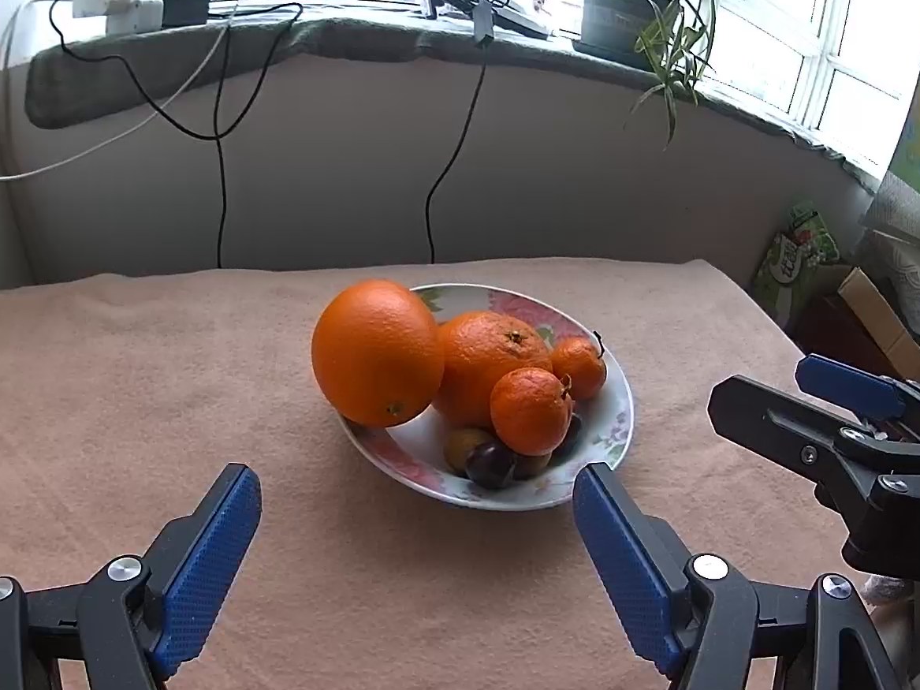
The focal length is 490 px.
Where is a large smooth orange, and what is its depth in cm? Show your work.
Position in the image: (376, 340)
Edge pixels: (361, 281), (391, 426)
Size in the image = √((391 − 361)² + (426 − 281)²) = 148 px
True size ≈ 7.1 cm
Distance from the camera = focal length × true size ÷ size in the image = 490 × 7.1 ÷ 148 = 23.5 cm
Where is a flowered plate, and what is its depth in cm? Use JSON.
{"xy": [411, 450], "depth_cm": 25.1}
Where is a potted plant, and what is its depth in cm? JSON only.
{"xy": [652, 20], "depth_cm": 42.8}
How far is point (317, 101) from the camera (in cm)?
43.5
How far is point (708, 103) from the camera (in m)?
0.531
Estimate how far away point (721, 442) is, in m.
0.291
